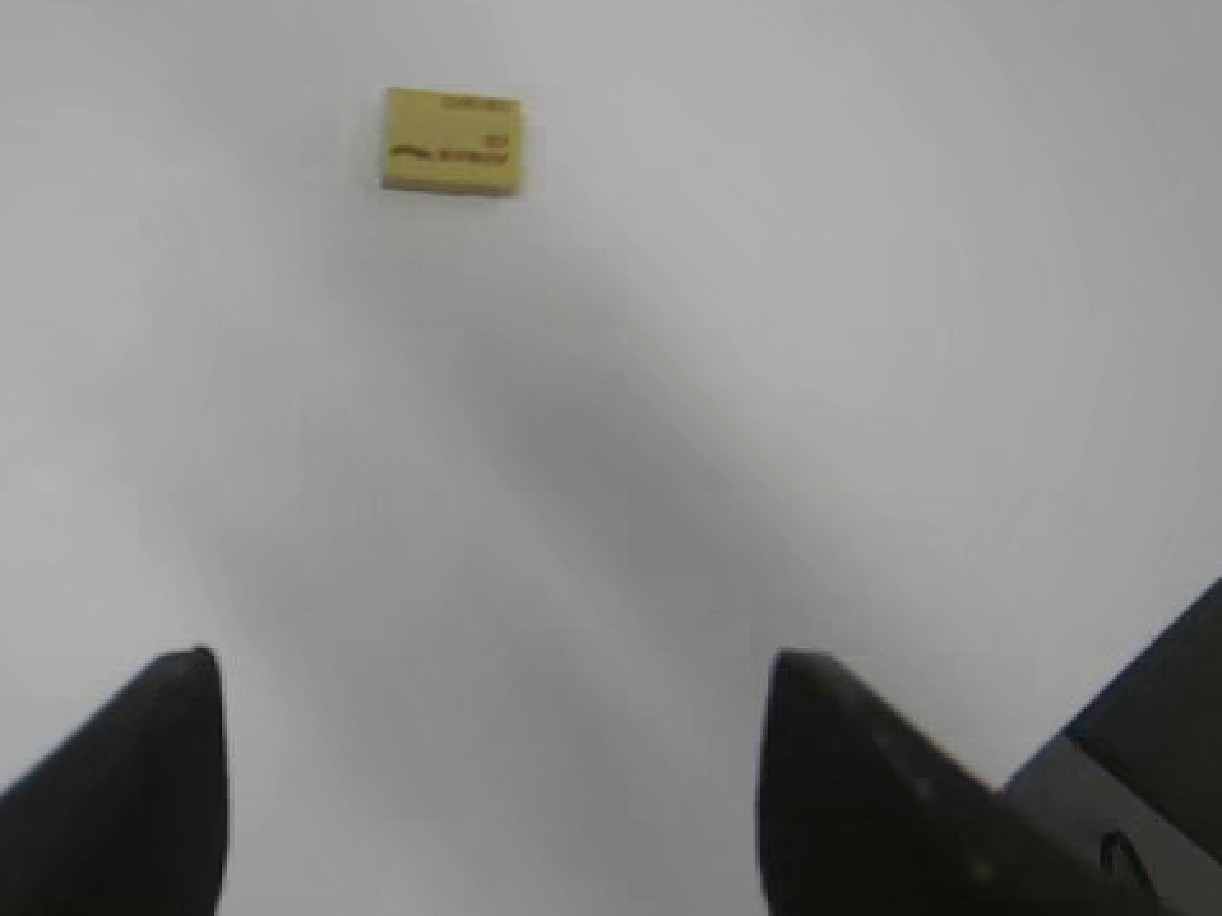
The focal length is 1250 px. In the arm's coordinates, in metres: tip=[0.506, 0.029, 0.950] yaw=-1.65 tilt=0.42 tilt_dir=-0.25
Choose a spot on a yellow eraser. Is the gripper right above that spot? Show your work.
Yellow eraser: at (450, 144)
Going straight down, the gripper lands at: (420, 592)
Error right in the image ≈ 0.006 m
Error up in the image ≈ 0.104 m
Image right, in the arm's axes = (cos(yaw), sin(yaw)) = (cos(-1.65), sin(-1.65)) = (-0.079, -0.997)
Image up, in the arm's axes = (-sin(yaw), cos(yaw)) = (0.997, -0.079)
Move = error right · image right + error up · image up = 0.006 · (-0.079, -0.997) + 0.104 · (0.997, -0.079) = (0.103, -0.014) m
Target = tip + move = (0.506, 0.029) + (0.103, -0.014) = (0.609, 0.015) m
Distance to move = √(0.103² + (-0.014)²) = 0.104 m
Lined up (within 0.02 m)? 0.104 ≥ 0.02, so no
